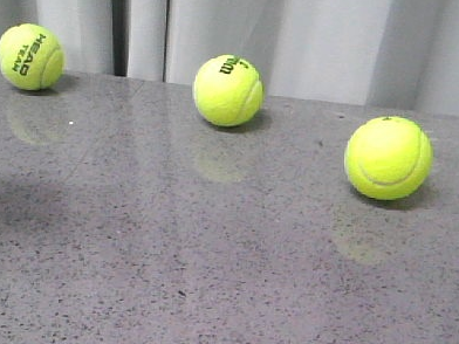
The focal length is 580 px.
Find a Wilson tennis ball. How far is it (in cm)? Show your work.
Position in the image: (388, 151)
Opposite edges: (344, 157), (431, 157)
Size in pixels = 431 − 344 = 87 px
Real size ≈ 6.5 cm
Distance from the camera = focal length × real size ÷ size in pixels = 580 × 6.5 ÷ 87 = 43.3 cm
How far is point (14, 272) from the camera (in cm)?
37.4
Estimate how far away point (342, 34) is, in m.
0.628
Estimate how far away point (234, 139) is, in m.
0.559
